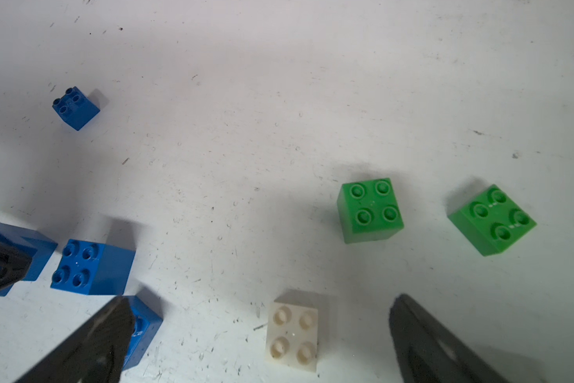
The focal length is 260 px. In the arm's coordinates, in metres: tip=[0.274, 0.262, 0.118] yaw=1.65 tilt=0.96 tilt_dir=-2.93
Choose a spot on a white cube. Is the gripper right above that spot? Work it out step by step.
White cube: at (293, 331)
Where the gripper would land: (287, 308)
Offset right in the picture ≈ 0.004 m
Offset up in the picture ≈ -0.011 m
Picture right, in the arm's axes = (cos(yaw), sin(yaw)) = (cos(1.65), sin(1.65)) = (-0.079, 0.997)
Picture up, in the arm's axes = (-sin(yaw), cos(yaw)) = (-0.997, -0.079)
Move = offset right × picture right + offset up × picture up = 0.004 × (-0.079, 0.997) + (-0.011) × (-0.997, -0.079) = (0.011, 0.005) m
New position = tip + move = (0.274, 0.262) + (0.011, 0.005) = (0.285, 0.267) m
Length of the move = √(0.011² + 0.005²) = 0.012 m
Lined up (within 0.02 m)? 0.012 < 0.02, so yes
